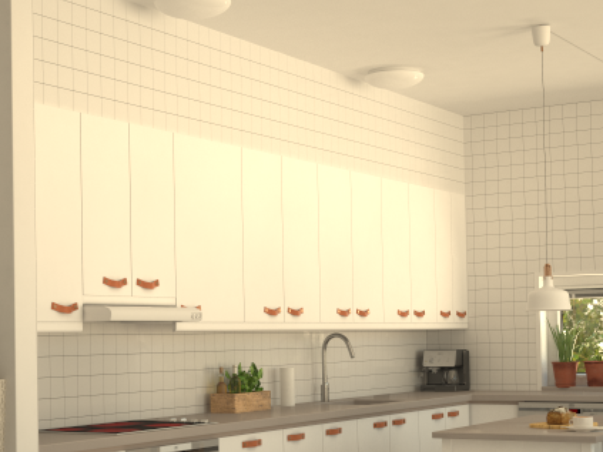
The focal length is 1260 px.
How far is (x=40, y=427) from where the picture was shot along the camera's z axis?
5.63 m

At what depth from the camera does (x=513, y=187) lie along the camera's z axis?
8.98m

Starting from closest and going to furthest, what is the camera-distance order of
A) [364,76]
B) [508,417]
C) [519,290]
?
[364,76]
[508,417]
[519,290]

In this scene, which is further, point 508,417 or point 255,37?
point 508,417

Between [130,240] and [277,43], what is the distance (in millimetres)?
1621

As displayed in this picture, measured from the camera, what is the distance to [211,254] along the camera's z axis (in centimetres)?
632

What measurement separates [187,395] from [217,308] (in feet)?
1.94

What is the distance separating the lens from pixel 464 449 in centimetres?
600

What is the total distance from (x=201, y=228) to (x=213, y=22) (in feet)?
3.37

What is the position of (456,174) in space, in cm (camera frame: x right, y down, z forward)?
(110, -36, 907)

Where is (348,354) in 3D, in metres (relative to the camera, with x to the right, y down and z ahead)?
(0.30, 0.83, 8.19)

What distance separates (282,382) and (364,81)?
6.42 ft

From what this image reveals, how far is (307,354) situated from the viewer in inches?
305

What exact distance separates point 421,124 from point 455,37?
1814 mm

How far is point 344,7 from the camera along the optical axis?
613cm

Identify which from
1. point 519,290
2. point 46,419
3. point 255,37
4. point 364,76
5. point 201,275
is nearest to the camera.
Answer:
point 46,419

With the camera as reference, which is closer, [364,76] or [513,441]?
[513,441]

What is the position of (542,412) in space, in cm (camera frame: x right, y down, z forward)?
(155, 120, 816)

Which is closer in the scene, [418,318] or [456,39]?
[456,39]

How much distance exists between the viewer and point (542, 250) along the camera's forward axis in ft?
29.0

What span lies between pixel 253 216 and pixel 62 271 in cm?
156

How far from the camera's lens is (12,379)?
184 inches

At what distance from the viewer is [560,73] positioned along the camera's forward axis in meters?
7.81
